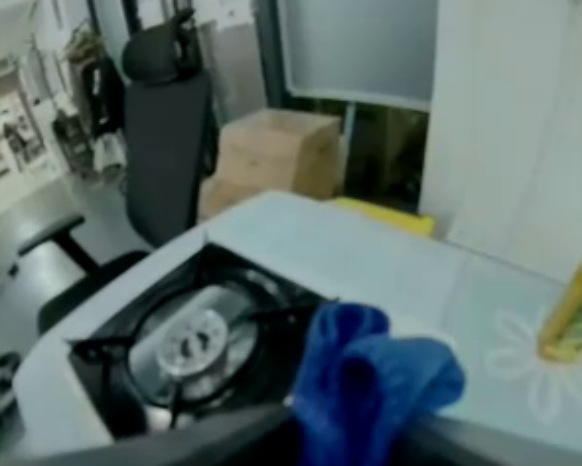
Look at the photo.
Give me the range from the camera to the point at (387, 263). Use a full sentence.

The depth of the point at (387, 263) is 41.7 centimeters.

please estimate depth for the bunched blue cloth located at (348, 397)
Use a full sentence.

The depth of the bunched blue cloth located at (348, 397) is 9.0 centimeters.

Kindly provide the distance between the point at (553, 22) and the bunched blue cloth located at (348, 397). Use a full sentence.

Going straight from the point at (553, 22) to the bunched blue cloth located at (348, 397) covers 91.7 centimeters.

